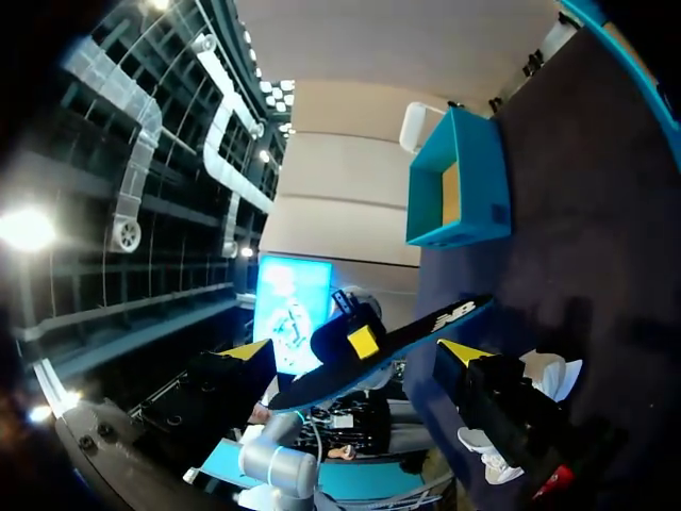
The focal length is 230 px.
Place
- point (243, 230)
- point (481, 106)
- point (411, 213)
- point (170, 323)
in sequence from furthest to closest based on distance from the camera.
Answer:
point (243, 230), point (170, 323), point (481, 106), point (411, 213)

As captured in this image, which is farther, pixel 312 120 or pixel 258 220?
pixel 258 220

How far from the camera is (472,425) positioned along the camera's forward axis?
0.06 metres

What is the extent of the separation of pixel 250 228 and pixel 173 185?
9.353 feet

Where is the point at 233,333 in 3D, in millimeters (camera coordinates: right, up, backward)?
(-3423, -2017, -5390)

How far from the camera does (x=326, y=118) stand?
2012 millimetres

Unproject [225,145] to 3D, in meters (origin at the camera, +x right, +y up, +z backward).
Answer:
(-3.018, 2.689, -4.026)

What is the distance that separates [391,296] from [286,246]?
107.5 centimetres

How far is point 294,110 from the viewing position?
186.9 centimetres

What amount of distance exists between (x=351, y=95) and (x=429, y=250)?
1651 millimetres

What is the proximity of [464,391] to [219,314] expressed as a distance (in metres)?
6.11

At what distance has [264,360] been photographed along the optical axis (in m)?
0.09

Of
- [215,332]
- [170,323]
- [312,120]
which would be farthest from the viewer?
[215,332]

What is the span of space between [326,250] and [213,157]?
11.999 feet

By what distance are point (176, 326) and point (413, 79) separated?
5.26 m

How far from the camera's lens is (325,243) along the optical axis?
6.694 feet

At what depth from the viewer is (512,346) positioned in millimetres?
349

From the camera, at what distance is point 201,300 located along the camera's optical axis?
170.92 inches

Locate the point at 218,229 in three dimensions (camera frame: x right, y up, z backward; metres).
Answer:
(-3.427, 0.809, -4.821)

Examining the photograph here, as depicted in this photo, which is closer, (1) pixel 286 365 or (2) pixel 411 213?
(2) pixel 411 213

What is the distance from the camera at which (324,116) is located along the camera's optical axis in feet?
6.48

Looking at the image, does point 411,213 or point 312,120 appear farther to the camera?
point 312,120

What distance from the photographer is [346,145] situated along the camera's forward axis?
89.43 inches
